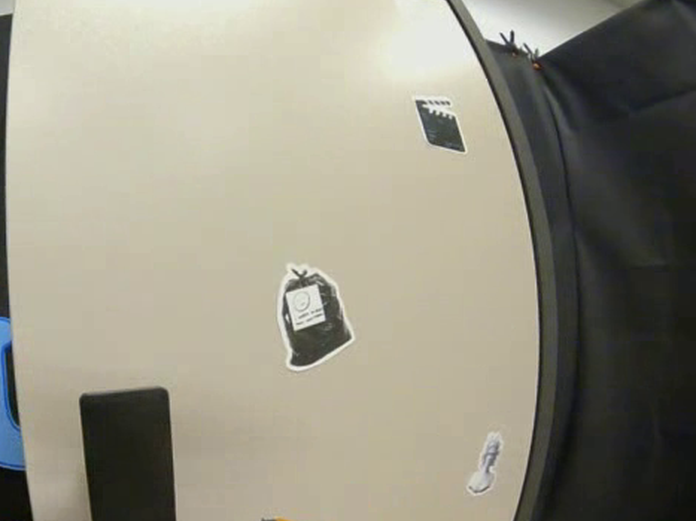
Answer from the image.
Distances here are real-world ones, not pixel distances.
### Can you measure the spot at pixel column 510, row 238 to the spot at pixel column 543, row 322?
7.7 centimetres

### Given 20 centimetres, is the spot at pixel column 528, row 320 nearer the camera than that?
no

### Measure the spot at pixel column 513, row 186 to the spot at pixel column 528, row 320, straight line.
11.3 centimetres

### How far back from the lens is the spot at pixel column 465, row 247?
33.0 centimetres

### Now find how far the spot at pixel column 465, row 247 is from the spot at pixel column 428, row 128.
9.4 centimetres

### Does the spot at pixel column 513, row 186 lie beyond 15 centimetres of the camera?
yes

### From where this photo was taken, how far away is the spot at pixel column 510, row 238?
35.7 centimetres

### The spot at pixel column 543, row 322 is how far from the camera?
36.6 centimetres

